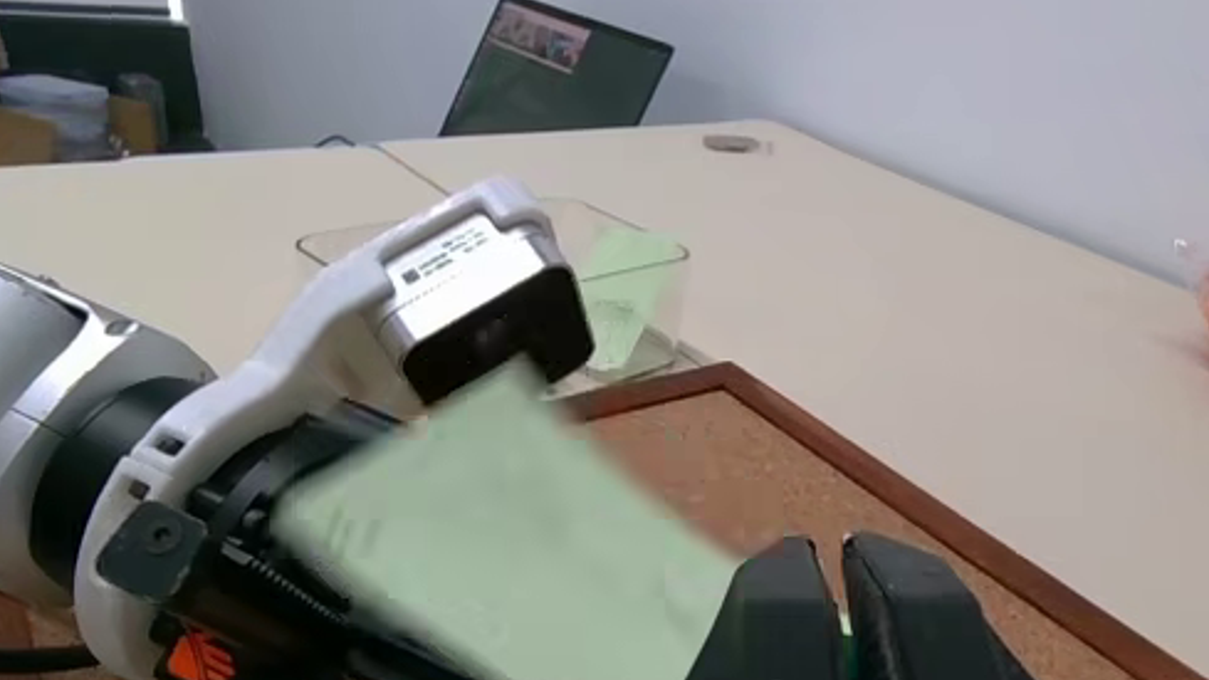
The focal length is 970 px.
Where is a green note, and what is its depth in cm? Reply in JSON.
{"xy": [483, 527], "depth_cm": 16.0}
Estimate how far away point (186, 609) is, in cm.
15.8
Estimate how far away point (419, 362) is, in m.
0.187
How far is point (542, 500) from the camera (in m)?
0.163
